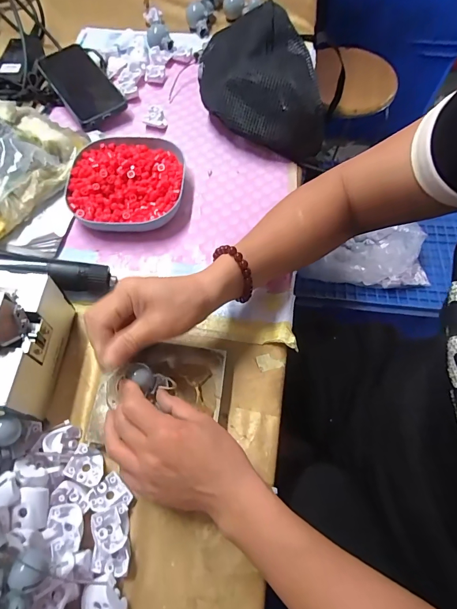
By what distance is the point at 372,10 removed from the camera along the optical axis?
1.331m

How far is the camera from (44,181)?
0.434 m

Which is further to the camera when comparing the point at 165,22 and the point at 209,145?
the point at 165,22

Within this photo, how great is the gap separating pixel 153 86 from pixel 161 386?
1.652 feet

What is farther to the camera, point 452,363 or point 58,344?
point 58,344

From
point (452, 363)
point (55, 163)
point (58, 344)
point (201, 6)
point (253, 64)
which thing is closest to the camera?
point (452, 363)

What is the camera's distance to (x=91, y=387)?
337 mm

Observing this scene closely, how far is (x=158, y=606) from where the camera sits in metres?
0.263

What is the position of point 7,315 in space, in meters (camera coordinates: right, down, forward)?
(-0.185, 0.010, 0.278)

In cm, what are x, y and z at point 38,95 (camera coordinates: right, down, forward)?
(-28.8, -31.1, 52.6)

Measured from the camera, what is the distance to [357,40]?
136.5 centimetres

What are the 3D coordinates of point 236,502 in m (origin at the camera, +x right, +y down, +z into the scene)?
(0.004, 0.139, 0.241)

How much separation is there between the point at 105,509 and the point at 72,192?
352mm

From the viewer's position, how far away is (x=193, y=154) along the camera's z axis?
505 mm

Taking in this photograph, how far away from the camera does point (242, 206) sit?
0.463 meters

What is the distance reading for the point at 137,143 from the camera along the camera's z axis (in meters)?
0.476

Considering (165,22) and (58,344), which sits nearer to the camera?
(58,344)

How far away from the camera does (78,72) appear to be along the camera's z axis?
540 millimetres

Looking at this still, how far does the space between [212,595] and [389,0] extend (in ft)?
5.682

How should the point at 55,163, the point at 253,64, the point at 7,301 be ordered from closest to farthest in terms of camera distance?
1. the point at 7,301
2. the point at 55,163
3. the point at 253,64

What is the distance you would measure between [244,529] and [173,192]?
0.354 meters

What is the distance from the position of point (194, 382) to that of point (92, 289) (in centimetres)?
15.9

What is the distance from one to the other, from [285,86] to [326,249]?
9.41 inches
